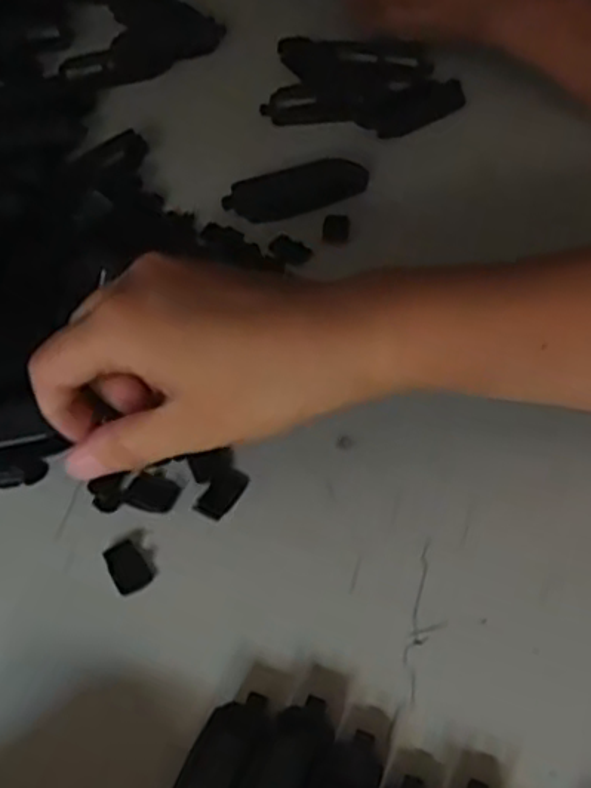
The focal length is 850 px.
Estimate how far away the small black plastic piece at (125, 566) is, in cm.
30.9
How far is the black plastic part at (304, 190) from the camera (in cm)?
44.0
